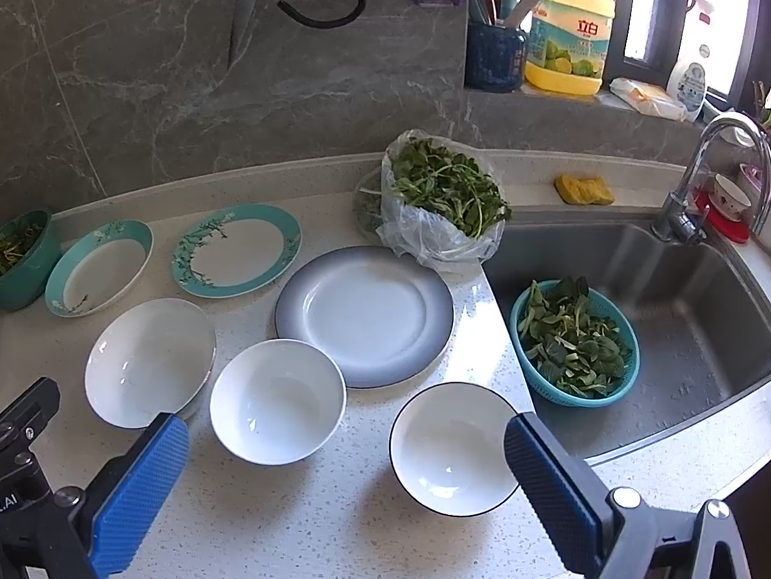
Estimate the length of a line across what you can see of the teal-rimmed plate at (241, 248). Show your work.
True span ≈ 20.3 cm
Edge pixels: (172, 271), (300, 229)
Span in the image = √((300 - 172)² + (271 - 229)²) = 135 px
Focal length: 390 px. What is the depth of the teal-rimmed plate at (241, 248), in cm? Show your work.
Depth = focal length · true span / span in the image = 390 · 20.3 / 135 = 58.6 cm
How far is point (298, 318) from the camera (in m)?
0.468
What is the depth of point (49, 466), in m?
0.353
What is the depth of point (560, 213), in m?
0.603
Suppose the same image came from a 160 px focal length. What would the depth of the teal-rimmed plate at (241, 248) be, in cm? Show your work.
Depth = focal length · true span / span in the image = 160 · 20.3 / 135 = 24.1 cm
